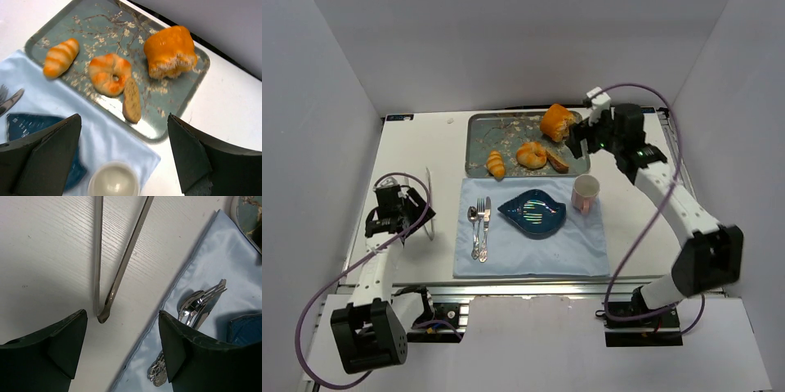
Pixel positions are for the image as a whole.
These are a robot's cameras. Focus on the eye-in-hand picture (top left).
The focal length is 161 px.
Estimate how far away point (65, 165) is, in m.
0.111
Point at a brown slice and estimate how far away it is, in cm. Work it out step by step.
Location: (131, 100)
Edge pixels: (132, 77), (132, 123)
Apparent size = 123 - 77 = 46 px
True size ≈ 10.9 cm
Distance from the camera = focal length * true size / apparent size = 161 * 10.9 / 46 = 38.1 cm
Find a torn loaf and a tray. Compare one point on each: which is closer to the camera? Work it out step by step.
Torn loaf: at (169, 50), depth ≈ 34.5 cm
Tray: at (192, 87), depth ≈ 43.6 cm
Comparison: 34.5 < 43.6
Closer to the camera: torn loaf
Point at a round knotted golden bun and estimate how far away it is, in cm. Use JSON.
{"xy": [109, 74], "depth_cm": 38.7}
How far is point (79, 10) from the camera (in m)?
0.487
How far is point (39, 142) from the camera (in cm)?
8.0
